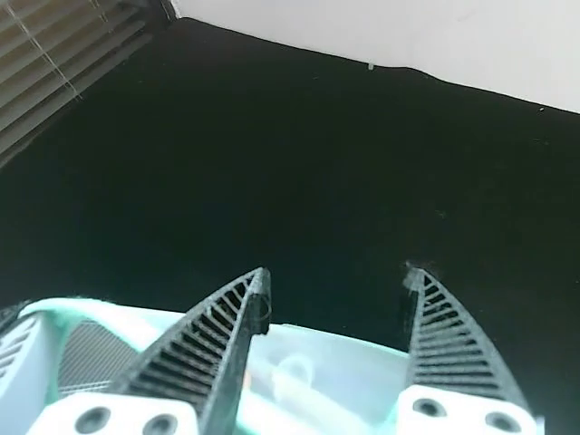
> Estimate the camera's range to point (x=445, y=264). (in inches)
Somewhere near 12.7 inches.
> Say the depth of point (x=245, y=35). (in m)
Close to 0.557 meters.
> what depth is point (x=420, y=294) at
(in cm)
It's 11.8 centimeters away.
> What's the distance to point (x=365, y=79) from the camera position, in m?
About 0.457 meters.
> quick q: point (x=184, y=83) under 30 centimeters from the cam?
Nope.
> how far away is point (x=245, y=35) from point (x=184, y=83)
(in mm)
Best guess: 109 millimeters.
